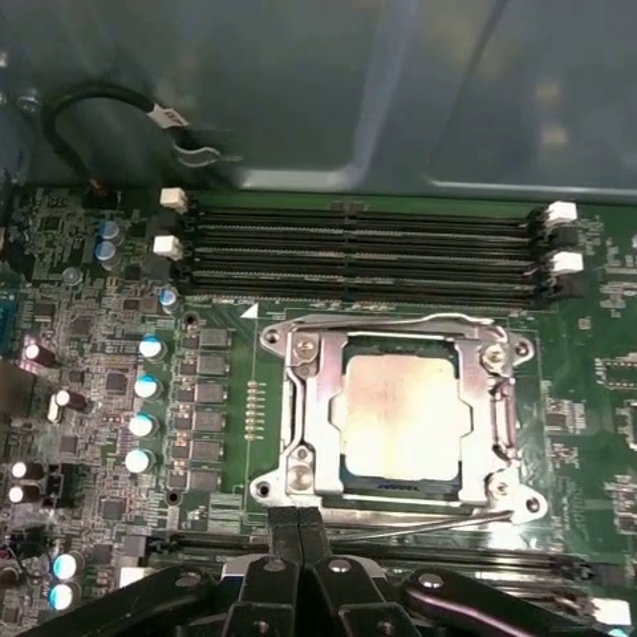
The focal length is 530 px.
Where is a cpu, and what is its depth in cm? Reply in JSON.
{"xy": [405, 413], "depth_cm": 18.5}
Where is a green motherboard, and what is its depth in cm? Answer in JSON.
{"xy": [624, 360], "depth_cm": 19.6}
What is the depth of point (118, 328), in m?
0.205
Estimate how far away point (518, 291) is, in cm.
20.0
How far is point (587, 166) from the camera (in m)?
0.193
